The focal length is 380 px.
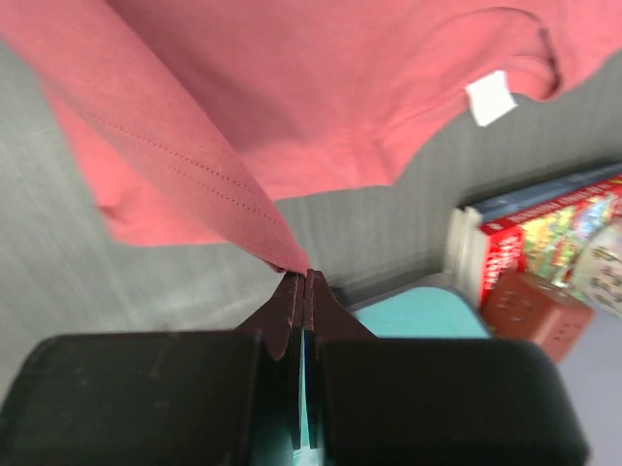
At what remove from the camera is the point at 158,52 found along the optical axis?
194 mm

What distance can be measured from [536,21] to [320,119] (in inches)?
6.34

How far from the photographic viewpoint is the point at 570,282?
364 mm

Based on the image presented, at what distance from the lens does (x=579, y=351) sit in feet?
1.349

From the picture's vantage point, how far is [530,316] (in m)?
0.288

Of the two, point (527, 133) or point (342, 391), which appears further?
point (527, 133)

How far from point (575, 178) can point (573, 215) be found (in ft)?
0.135

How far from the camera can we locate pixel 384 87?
24.8 cm

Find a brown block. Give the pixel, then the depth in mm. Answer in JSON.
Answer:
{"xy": [530, 302], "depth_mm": 291}

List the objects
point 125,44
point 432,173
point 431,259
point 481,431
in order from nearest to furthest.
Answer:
point 481,431 → point 125,44 → point 432,173 → point 431,259

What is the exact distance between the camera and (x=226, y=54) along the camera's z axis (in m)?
0.205

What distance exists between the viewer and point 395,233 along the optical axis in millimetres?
319

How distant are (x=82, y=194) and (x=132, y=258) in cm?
5.2

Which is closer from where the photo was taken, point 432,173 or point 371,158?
point 371,158

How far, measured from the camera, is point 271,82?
22.0cm

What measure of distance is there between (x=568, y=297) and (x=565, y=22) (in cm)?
20.3

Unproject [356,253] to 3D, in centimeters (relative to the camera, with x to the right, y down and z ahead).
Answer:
(3.6, 1.8, 31.5)

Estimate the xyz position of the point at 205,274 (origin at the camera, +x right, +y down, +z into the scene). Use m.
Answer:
(-0.077, 0.030, 0.274)
